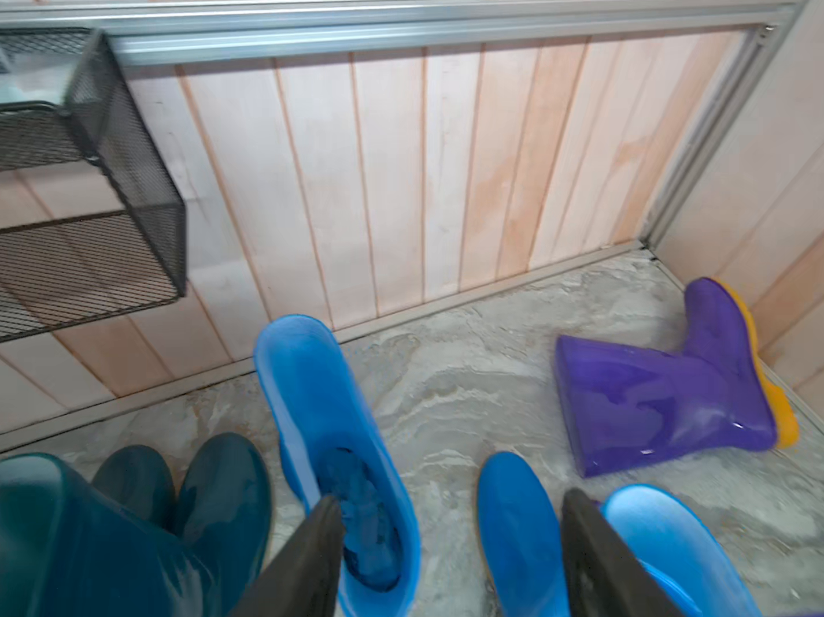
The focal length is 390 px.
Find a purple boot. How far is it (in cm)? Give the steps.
Position in the image: (652, 404)
Opposite edges: (560, 396), (757, 359)
Apparent size = √((757 − 560)² + (396 − 359)²) = 200 px
Actual size ≈ 26.9 cm
Depth = focal length × actual size / apparent size = 390 × 26.9 / 200 = 52.5 cm
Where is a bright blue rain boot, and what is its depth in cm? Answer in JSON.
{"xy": [517, 520], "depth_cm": 37.9}
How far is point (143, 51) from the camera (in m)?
0.267
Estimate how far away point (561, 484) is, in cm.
45.6
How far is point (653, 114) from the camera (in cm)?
57.1
